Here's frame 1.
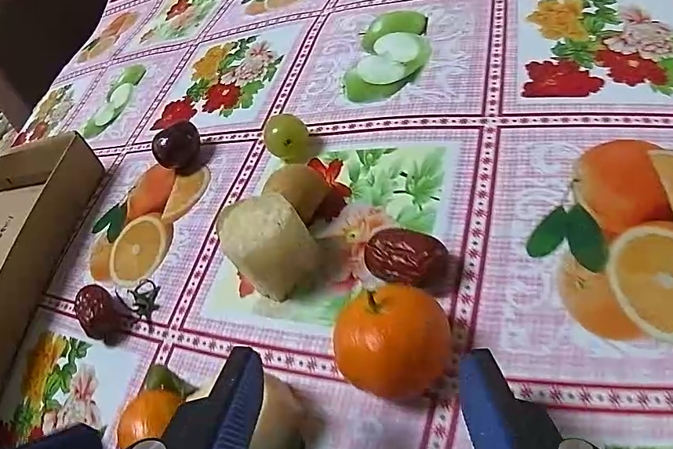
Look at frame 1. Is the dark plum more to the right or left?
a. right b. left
b
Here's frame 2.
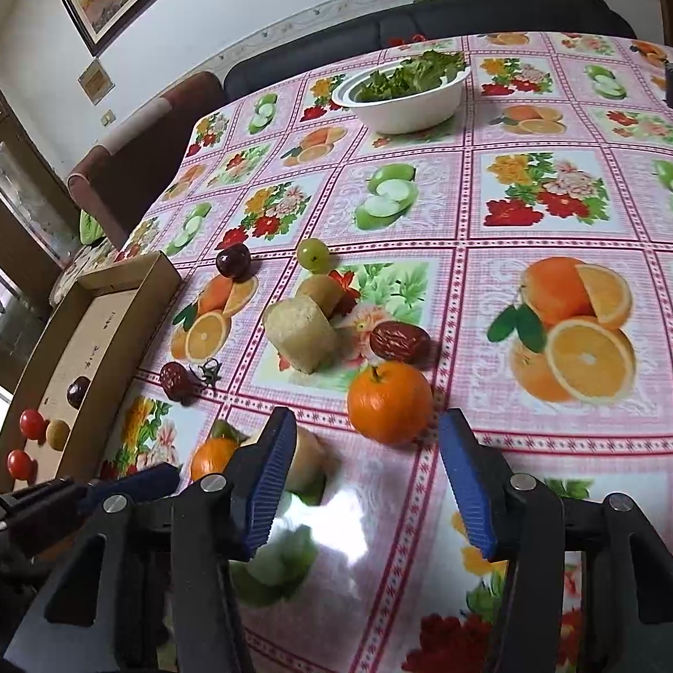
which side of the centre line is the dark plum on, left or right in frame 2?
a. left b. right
a
